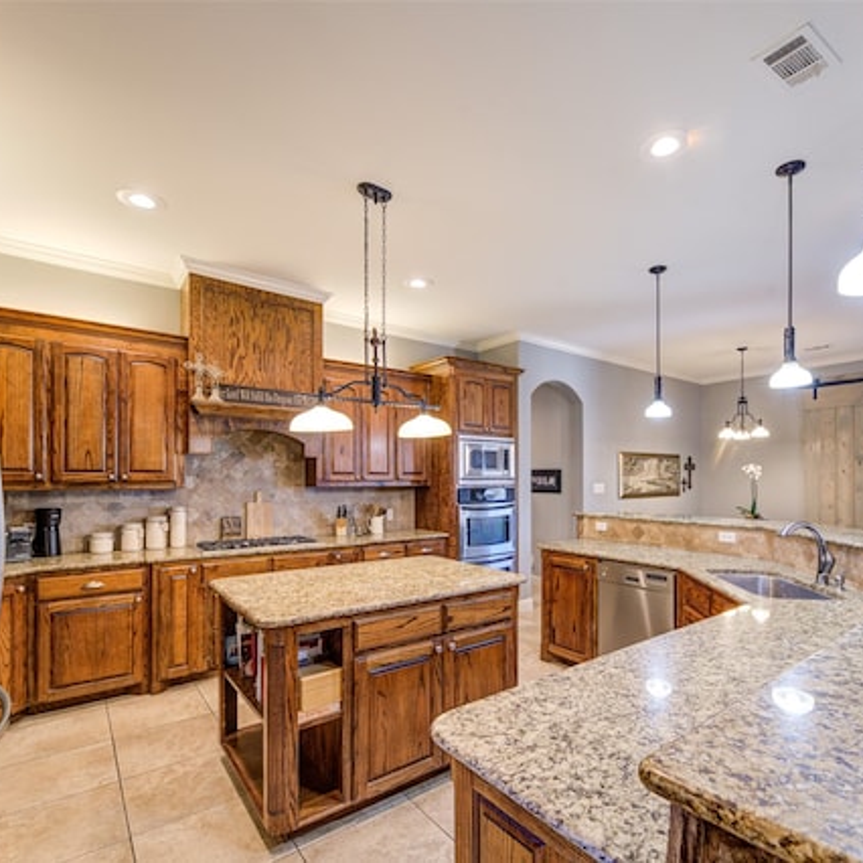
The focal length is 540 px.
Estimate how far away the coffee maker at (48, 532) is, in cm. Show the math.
Opposite edges: (47, 507), (47, 557)
Physical size ~ 31.7 cm
Size in the image = 557 - 507 = 50 px
Depth = focal length * physical size / size in the image = 540 * 31.7 / 50 = 342.4 cm
